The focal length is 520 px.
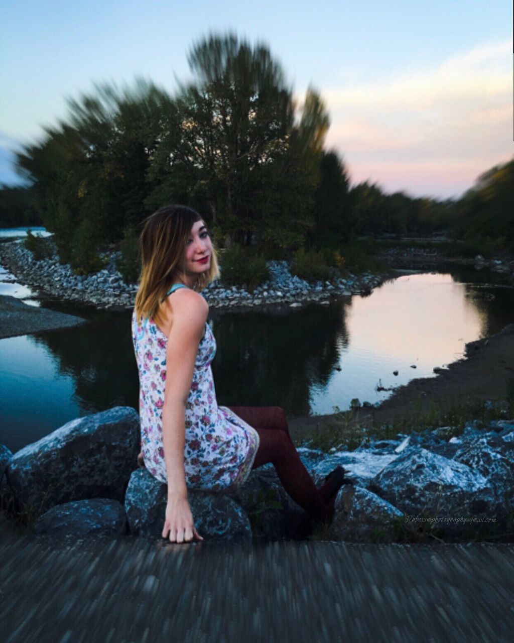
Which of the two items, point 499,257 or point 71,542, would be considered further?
point 499,257

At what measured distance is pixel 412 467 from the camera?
2.54 meters

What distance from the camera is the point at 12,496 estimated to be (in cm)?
252

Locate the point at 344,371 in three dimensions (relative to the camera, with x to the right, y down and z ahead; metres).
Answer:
(1.83, 1.06, 11.04)

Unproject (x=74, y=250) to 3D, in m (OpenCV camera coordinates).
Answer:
(-8.58, -3.34, 24.67)

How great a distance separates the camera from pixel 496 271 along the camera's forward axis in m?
32.9

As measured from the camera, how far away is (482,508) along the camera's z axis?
235 centimetres

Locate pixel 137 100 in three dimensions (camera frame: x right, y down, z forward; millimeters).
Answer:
(-6649, -12305, 29250)

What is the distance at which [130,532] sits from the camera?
2.23 meters

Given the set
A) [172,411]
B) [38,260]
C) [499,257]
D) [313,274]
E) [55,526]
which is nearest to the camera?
[172,411]

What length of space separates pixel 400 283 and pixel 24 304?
18583 mm

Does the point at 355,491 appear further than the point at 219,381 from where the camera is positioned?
No

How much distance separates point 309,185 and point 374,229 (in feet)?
106

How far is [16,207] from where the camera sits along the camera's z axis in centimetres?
5578

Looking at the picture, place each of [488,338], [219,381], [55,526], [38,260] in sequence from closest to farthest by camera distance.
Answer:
[55,526] < [219,381] < [488,338] < [38,260]

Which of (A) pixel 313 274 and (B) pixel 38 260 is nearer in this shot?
(A) pixel 313 274

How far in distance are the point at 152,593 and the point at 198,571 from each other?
0.16 meters

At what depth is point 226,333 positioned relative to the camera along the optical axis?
576 inches

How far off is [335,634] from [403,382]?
9.24m

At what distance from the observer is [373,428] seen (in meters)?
6.59

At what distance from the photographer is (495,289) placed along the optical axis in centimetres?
2475

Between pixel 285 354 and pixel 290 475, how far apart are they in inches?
398

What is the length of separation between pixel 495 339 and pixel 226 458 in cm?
1316
